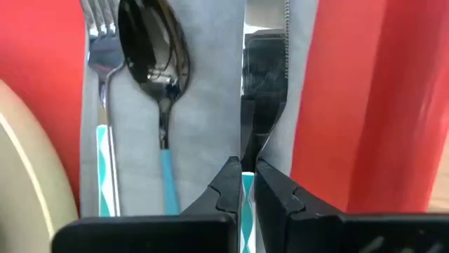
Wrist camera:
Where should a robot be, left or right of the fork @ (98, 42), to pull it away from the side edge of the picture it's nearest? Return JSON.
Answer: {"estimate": "right"}
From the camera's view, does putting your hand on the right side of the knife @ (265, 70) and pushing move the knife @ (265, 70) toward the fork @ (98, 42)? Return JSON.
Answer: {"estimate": "yes"}
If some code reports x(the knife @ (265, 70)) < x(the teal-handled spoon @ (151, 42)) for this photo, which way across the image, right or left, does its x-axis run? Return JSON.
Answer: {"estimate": "left"}
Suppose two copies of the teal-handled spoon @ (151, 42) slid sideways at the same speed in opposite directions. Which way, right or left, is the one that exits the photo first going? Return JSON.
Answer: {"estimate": "left"}
